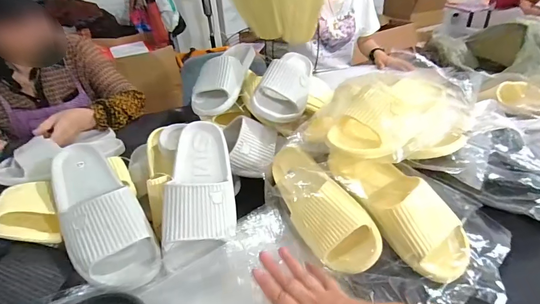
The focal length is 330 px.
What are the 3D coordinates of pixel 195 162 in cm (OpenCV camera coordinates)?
(-12.9, 1.7, 57.5)

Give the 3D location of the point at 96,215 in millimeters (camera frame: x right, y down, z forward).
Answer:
(-251, 92, 478)

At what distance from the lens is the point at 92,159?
1.876 ft

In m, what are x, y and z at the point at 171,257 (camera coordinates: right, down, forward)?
(-0.146, 0.158, 0.494)

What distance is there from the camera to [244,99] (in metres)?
0.707

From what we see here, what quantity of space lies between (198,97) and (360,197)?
408 mm

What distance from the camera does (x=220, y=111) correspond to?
0.675 m

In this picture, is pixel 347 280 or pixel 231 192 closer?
pixel 347 280

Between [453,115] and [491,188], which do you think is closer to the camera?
[491,188]

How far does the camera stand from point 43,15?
35.15 inches

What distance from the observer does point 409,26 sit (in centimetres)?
232.8

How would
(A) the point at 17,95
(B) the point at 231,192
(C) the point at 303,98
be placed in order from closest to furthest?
1. (B) the point at 231,192
2. (C) the point at 303,98
3. (A) the point at 17,95

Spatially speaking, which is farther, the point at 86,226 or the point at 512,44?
the point at 512,44

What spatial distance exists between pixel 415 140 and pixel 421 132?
22mm

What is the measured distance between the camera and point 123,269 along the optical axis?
0.467 m

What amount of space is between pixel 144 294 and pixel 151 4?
2474 mm

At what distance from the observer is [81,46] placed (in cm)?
98.8

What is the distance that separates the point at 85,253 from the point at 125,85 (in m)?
0.749

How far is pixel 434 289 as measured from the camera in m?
0.439

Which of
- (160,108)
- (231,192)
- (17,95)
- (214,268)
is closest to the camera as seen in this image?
(214,268)

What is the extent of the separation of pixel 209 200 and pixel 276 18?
1.699 feet

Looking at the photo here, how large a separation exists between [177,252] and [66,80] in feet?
2.576

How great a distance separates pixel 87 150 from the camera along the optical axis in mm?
575
